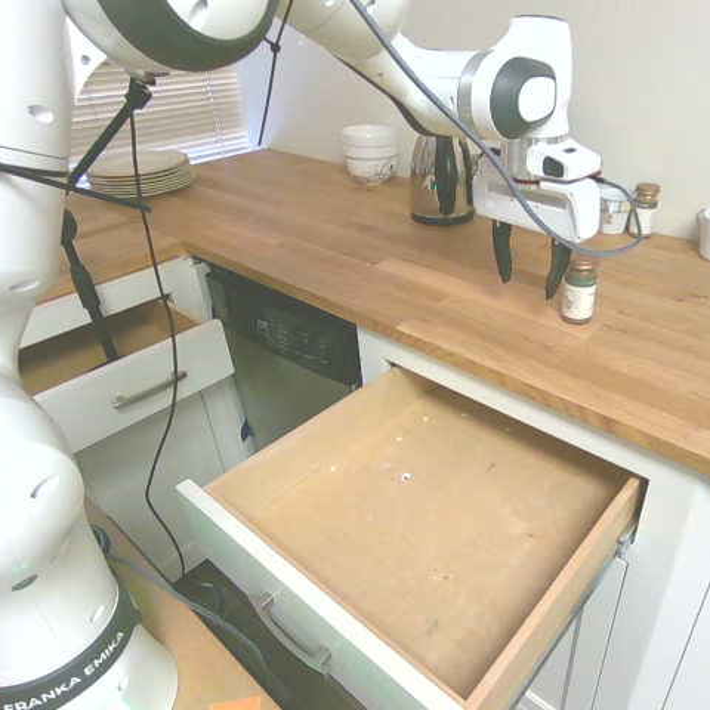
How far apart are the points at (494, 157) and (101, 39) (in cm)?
54.5
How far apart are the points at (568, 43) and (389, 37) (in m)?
0.288
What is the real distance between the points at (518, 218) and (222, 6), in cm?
53.3
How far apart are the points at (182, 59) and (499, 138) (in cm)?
39.3
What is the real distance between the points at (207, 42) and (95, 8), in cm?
6.8
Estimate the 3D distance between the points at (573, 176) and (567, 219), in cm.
6.0
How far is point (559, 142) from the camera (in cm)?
71.6
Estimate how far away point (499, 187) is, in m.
0.807
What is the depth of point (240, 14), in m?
0.325
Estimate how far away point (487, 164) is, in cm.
80.7
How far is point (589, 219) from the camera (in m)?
0.721
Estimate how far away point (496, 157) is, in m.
0.808
